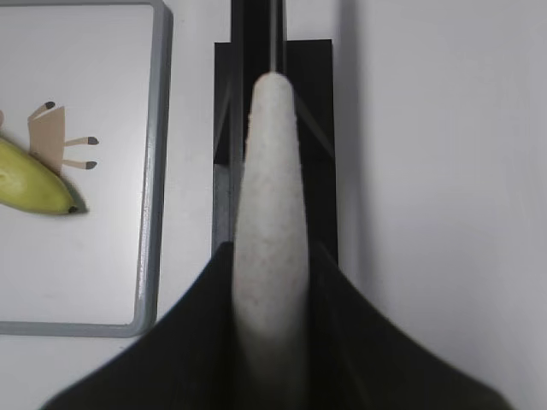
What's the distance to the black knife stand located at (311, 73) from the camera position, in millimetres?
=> 274 mm
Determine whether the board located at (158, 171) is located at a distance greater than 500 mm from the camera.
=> No
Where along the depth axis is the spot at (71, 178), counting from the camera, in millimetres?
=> 267 mm
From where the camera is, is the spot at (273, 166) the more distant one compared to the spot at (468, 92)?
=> No
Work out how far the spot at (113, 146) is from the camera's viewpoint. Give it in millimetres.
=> 269 mm
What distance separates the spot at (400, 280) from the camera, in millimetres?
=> 256 mm
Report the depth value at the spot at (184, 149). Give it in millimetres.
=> 274 mm
